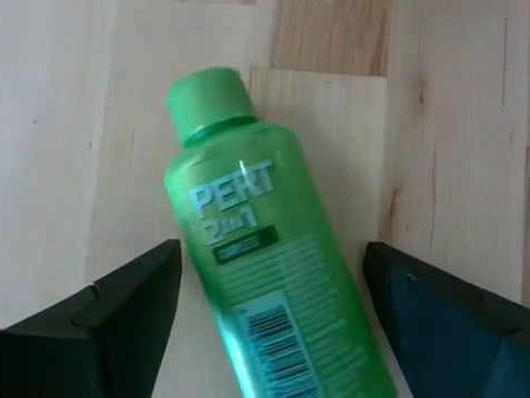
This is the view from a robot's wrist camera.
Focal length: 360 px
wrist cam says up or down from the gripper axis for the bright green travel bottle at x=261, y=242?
up
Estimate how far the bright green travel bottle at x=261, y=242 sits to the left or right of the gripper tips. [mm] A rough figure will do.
6 mm to the left
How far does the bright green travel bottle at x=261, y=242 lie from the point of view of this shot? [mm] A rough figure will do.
79 mm
